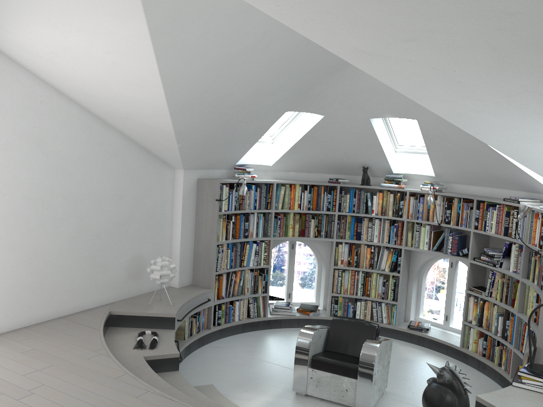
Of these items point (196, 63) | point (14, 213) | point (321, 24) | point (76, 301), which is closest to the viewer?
point (321, 24)

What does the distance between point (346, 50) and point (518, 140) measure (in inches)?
55.7

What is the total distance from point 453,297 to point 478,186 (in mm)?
12554

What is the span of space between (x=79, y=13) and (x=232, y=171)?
3.92 metres

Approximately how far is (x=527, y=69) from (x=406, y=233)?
466 cm

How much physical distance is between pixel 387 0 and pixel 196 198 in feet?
15.1

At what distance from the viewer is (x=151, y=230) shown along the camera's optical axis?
655cm

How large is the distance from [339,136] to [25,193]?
12.5 feet

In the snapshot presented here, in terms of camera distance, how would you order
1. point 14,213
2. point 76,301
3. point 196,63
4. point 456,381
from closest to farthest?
point 456,381 < point 196,63 < point 14,213 < point 76,301

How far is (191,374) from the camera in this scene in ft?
19.8

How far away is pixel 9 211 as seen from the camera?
194 inches

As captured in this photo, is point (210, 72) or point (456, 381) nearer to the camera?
point (456, 381)

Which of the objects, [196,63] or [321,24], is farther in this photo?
[196,63]

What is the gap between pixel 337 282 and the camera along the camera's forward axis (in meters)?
7.85

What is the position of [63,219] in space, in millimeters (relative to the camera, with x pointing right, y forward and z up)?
(-2048, 5437, -157)

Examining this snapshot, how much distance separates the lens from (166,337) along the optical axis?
5650 millimetres

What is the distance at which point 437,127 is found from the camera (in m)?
6.34

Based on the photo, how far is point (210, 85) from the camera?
487cm

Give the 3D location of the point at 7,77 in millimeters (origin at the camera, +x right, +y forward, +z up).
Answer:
(-2287, 4763, 1092)

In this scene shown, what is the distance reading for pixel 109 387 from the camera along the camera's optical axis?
4053 millimetres

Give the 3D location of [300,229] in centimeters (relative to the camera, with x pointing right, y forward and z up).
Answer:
(40, 775, -36)

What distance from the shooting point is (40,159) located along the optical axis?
5.14 m
